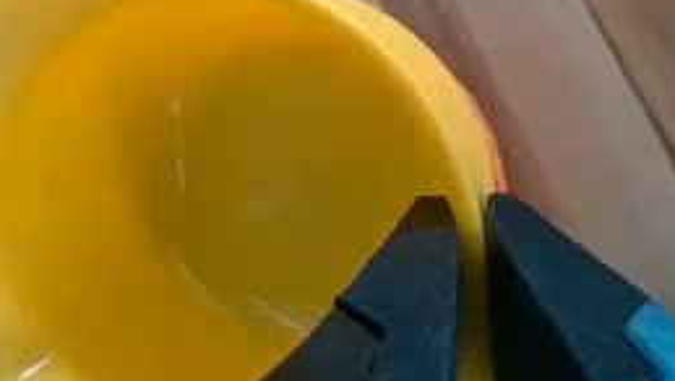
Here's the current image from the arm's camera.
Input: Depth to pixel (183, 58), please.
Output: 5.3 in
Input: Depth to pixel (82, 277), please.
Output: 5.4 in
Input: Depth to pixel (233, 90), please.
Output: 5.5 in
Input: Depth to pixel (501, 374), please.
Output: 3.5 in
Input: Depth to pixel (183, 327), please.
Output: 5.6 in
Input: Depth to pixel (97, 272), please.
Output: 5.4 in
